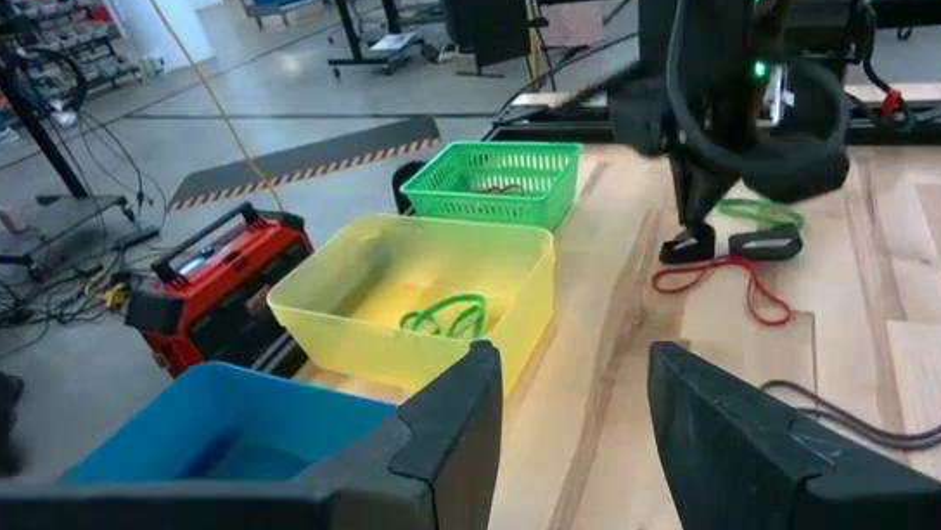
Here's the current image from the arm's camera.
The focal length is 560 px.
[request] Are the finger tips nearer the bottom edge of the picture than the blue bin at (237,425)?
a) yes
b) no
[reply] b
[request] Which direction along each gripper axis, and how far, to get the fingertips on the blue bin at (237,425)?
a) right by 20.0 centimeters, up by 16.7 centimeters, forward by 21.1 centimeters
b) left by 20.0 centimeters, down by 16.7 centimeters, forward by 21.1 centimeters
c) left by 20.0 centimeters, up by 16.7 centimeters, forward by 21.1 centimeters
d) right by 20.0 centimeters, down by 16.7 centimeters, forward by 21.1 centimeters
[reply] b
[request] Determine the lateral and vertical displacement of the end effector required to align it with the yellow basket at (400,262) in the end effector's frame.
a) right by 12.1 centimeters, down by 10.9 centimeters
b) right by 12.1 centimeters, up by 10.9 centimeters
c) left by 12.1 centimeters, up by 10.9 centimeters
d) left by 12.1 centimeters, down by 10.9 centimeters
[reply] d
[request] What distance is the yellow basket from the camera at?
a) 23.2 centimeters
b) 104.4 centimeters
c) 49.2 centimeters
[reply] c
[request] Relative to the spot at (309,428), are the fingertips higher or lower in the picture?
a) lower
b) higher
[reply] b
